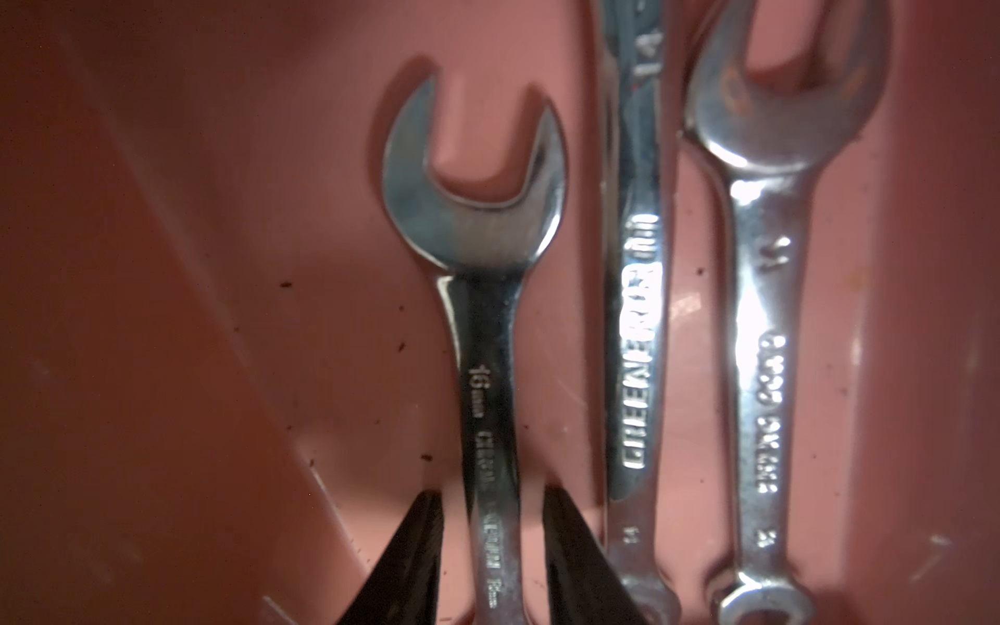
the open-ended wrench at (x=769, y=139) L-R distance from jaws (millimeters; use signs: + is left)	-43
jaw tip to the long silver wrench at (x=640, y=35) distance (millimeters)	101
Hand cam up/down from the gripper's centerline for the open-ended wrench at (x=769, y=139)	up
